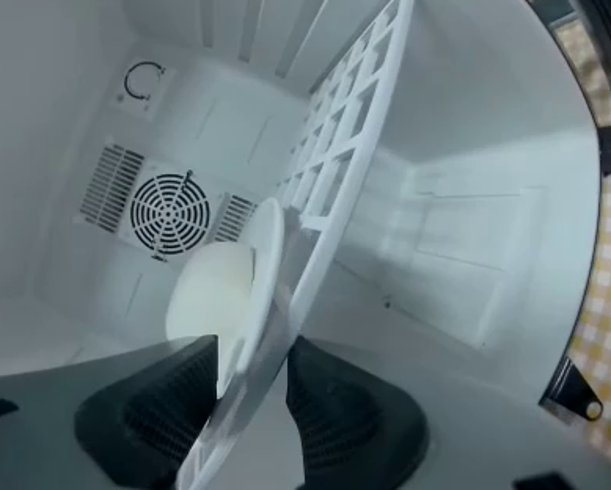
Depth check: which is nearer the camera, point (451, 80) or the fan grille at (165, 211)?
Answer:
point (451, 80)
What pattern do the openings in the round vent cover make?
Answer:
They form rings around a shared center.
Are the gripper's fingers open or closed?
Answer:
The gripper's fingers are open.
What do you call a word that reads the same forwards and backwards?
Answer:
A palindrome
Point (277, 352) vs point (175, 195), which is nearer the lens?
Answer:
point (277, 352)
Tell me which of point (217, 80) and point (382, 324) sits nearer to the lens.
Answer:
point (217, 80)
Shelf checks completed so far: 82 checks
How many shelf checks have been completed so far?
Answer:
So far, 82 checks have been completed.
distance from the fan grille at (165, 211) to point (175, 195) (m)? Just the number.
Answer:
0.019
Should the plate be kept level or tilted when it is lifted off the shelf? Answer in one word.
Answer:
Level
